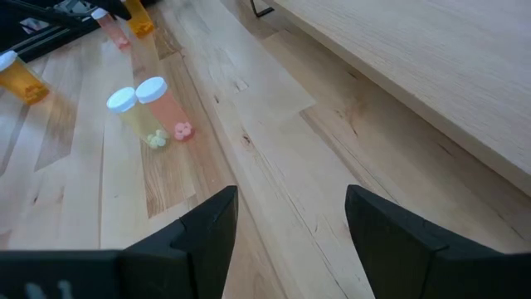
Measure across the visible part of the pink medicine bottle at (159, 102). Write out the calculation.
Physical size ≈ 6.4 cm
Edges: (145, 80), (183, 141)
Size in the image = sqrt((183 - 145)^2 + (141 - 80)^2) = 72 px
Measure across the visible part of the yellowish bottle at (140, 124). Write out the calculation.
Physical size ≈ 6.3 cm
Edges: (116, 92), (157, 147)
Size in the image = sqrt((157 - 116)^2 + (147 - 92)^2) = 69 px
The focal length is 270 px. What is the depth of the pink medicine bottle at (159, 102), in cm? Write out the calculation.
Depth = focal length * physical size / size in the image = 270 * 6.4 / 72 = 24.0 cm
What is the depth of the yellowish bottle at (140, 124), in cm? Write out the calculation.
Depth = focal length * physical size / size in the image = 270 * 6.3 / 69 = 24.7 cm
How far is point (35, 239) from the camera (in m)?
0.244
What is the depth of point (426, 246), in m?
0.060
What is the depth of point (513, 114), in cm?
13.9
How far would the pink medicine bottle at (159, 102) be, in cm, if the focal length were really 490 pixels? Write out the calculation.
Depth = focal length * physical size / size in the image = 490 * 6.4 / 72 = 43.6 cm
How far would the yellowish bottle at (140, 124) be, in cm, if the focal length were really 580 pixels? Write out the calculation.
Depth = focal length * physical size / size in the image = 580 * 6.3 / 69 = 53.0 cm
